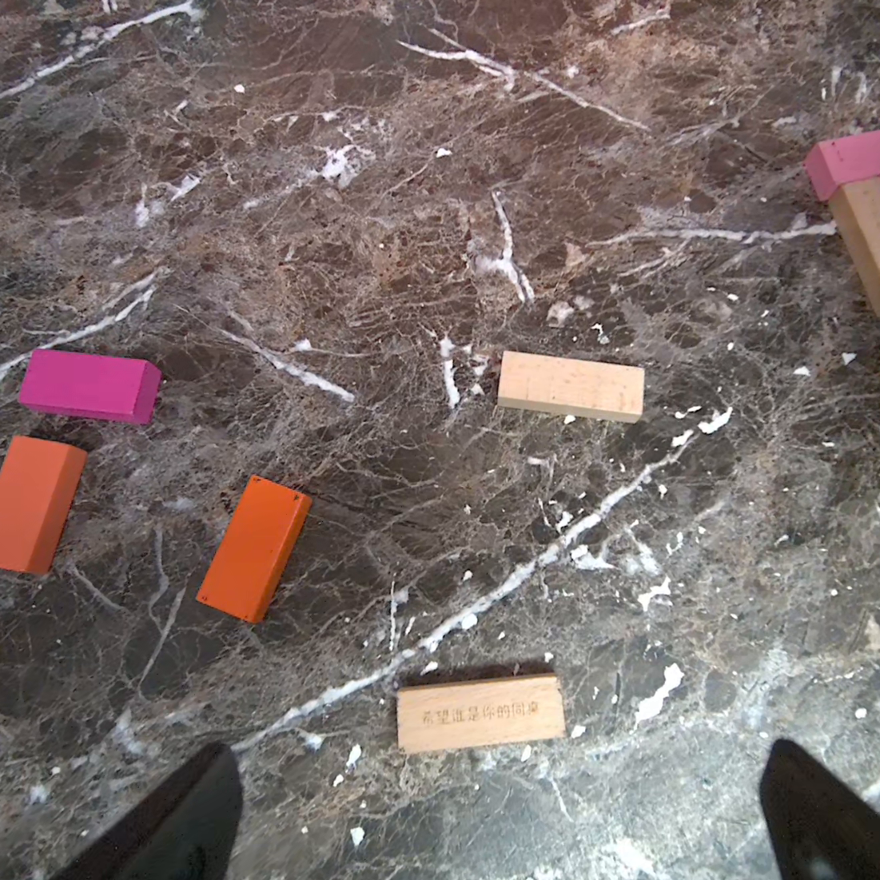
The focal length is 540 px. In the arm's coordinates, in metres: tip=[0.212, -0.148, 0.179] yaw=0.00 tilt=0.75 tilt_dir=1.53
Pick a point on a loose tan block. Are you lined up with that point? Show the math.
Loose tan block: pixel (479, 715)
Spot straight below the gripper: (483, 687)
Offset right in the image: about -0.001 m
Offset up in the image: about -0.012 m
Image right, in the arm's axes = (cos(yaw), sin(yaw)) = (cos(0.00), sin(0.00)) = (1.000, 0.000)
Image up, in the arm's axes = (-sin(yaw), cos(yaw)) = (0.000, 1.000)
Move = offset right * image right + offset up * image up = -0.001 * (1.000, 0.000) + (-0.012) * (0.000, 1.000) = (-0.001, -0.012) m
Goal = tip + move = (0.212, -0.148) + (-0.001, -0.012) = (0.211, -0.160) m
Distance to move = sqrt((-0.001)^2 + (-0.012)^2) = 0.012 m
Lined up (within 0.02 m)? 0.012 < 0.02, so yes
